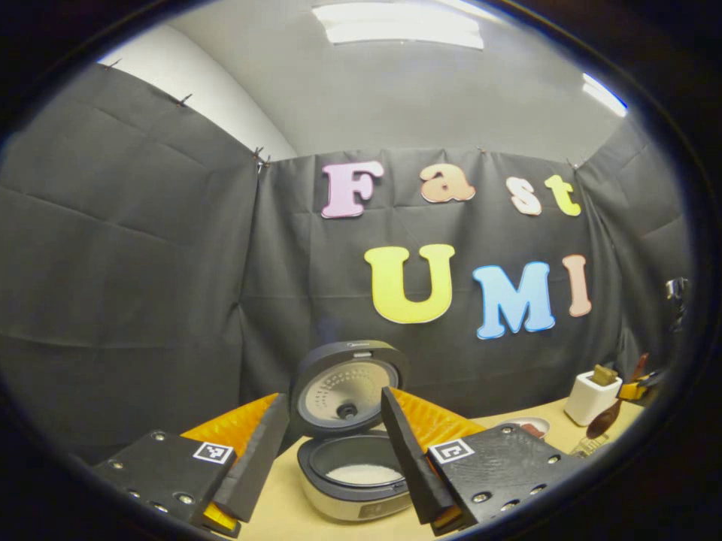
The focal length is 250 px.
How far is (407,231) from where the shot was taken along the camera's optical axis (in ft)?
3.137

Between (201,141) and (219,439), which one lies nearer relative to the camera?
(219,439)

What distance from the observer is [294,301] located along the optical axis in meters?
0.939

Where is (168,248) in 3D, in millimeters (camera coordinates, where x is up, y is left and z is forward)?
(86, 633, 606)

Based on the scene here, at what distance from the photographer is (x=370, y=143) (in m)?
2.582

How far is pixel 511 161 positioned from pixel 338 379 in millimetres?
1379

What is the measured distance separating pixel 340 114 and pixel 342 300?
2593 millimetres

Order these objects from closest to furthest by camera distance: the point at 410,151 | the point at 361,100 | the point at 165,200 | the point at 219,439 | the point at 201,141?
the point at 219,439 → the point at 165,200 → the point at 201,141 → the point at 410,151 → the point at 361,100

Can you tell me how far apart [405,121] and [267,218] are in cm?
215.0

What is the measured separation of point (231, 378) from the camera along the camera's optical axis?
2.510 feet

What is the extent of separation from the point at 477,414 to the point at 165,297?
3.819ft

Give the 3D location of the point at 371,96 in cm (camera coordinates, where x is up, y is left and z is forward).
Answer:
(211.6, -18.3, 193.1)

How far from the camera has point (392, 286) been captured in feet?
2.908

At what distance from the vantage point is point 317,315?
910 mm

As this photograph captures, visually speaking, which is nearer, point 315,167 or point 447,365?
point 447,365

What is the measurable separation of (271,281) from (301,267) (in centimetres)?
14.5

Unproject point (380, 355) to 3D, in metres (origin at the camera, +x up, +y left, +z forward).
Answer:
(-0.174, -0.038, 0.410)

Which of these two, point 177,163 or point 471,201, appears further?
point 471,201

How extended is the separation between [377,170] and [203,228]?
843mm

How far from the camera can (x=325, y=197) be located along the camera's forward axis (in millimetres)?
1078

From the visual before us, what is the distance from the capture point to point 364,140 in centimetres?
257.4

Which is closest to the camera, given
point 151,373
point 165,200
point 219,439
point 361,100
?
point 219,439

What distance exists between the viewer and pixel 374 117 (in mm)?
2199
